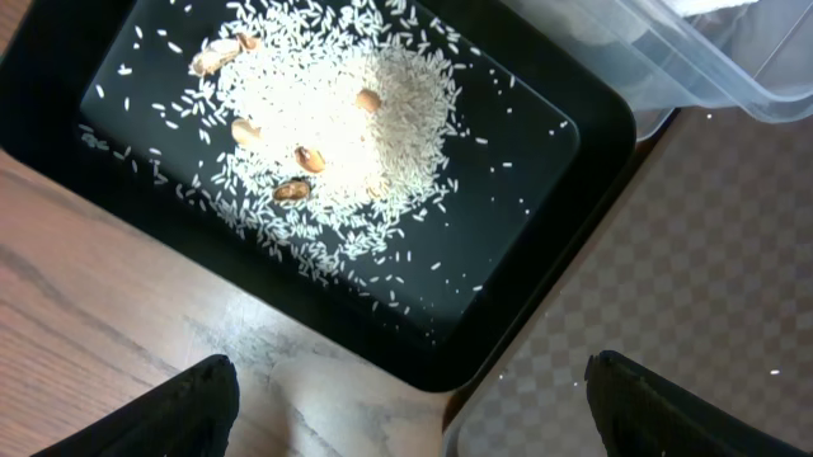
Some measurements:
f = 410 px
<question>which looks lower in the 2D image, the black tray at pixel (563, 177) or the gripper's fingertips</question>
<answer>The gripper's fingertips.</answer>
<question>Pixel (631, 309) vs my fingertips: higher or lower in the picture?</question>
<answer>Higher.</answer>
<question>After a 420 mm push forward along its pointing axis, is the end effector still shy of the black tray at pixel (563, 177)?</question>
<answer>No.</answer>
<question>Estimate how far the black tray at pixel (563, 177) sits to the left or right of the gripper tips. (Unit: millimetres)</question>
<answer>right: 94</answer>
